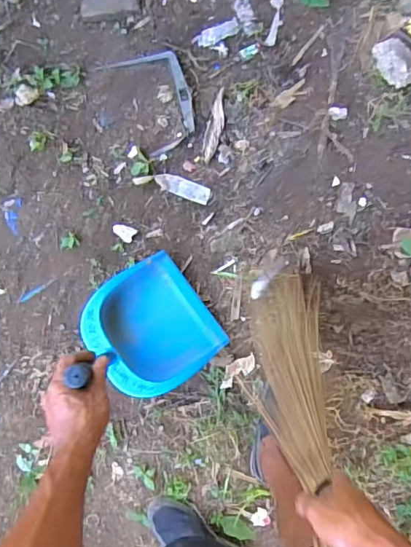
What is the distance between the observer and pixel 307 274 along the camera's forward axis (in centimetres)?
118.3

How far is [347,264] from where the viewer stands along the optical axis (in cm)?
119.2

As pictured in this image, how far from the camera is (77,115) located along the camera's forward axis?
124.7cm

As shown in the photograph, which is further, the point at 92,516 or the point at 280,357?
the point at 92,516

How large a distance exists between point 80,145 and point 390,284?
2.801 ft

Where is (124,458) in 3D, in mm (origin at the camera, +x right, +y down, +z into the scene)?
(-200, 460, 1172)

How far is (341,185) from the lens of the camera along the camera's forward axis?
118.6 cm

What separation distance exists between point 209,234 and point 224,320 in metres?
0.22

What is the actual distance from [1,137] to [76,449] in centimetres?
94.0

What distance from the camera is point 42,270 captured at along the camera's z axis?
1202 mm

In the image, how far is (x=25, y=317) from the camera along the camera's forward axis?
1197mm

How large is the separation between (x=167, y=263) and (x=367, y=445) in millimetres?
659

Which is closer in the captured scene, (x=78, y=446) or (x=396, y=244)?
(x=78, y=446)

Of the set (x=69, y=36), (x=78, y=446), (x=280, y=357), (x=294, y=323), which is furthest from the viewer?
(x=69, y=36)

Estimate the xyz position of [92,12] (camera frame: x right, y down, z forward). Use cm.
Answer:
(-28.4, -65.4, 120.6)

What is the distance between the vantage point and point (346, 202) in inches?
46.92

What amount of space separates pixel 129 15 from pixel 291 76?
431 mm

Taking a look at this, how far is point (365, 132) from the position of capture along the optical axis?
3.848 feet

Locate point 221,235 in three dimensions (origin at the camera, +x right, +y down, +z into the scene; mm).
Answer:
(39, -95, 1214)

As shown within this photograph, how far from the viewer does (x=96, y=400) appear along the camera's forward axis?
579 millimetres

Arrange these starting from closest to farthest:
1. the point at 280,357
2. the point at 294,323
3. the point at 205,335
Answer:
the point at 280,357
the point at 294,323
the point at 205,335

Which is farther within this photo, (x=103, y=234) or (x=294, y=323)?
(x=103, y=234)

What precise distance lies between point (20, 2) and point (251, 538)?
4.748ft
